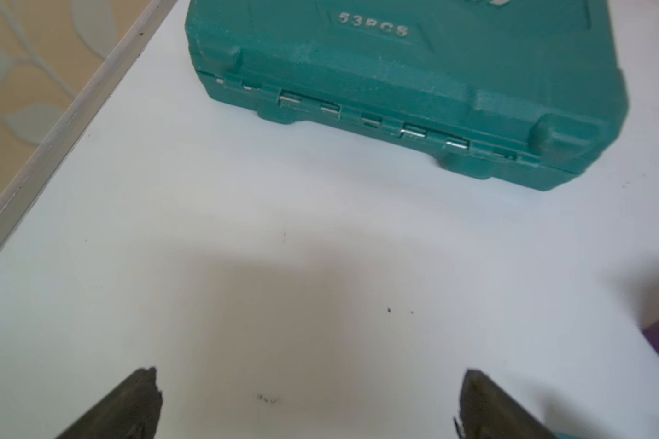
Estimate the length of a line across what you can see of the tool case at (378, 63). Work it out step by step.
Actual size ≈ 23.3 cm
Endpoints: (193, 63), (616, 63)
Size in the image = 616 − 193 = 423 px
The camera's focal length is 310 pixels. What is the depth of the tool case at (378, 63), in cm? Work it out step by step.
Distance = focal length × actual size ÷ size in the image = 310 × 23.3 ÷ 423 = 17.1 cm
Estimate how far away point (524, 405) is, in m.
0.142
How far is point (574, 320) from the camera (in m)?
0.158
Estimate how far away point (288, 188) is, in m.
0.190
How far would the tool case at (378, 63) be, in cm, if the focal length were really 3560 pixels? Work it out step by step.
Distance = focal length × actual size ÷ size in the image = 3560 × 23.3 ÷ 423 = 196.1 cm
